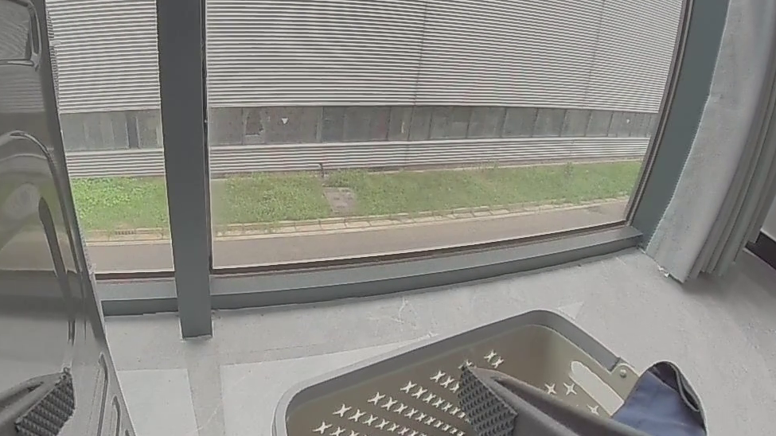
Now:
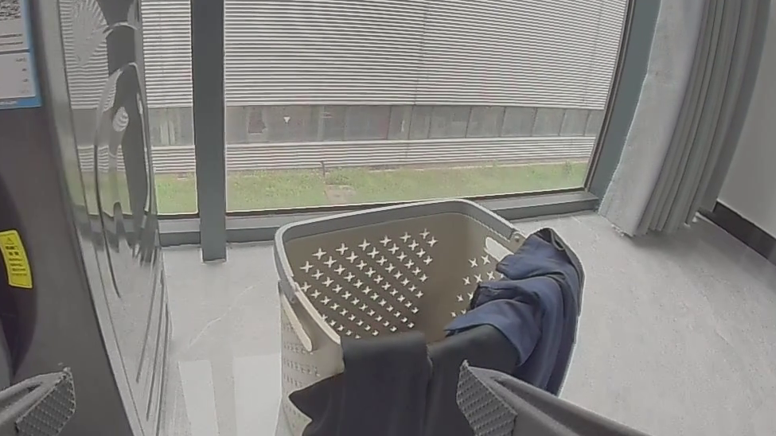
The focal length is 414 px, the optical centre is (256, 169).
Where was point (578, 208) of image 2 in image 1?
[621, 246]
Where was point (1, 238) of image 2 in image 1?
out of view
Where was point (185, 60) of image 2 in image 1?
[152, 84]
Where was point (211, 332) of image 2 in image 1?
out of view
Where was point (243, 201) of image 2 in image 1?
[235, 256]
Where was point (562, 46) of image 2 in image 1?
[616, 61]
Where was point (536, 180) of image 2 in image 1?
[578, 215]
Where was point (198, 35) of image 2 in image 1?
[165, 53]
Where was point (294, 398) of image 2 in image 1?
out of view
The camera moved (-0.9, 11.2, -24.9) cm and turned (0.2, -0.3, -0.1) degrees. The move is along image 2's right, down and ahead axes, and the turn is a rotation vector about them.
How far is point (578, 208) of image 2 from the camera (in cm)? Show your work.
Same point in image 1: (621, 246)
Lens distortion: too large to triangulate
Depth ≈ 131.8 cm
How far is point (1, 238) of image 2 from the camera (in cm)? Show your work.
Same point in image 1: out of view, so can't triangulate
Depth ≈ 28.1 cm
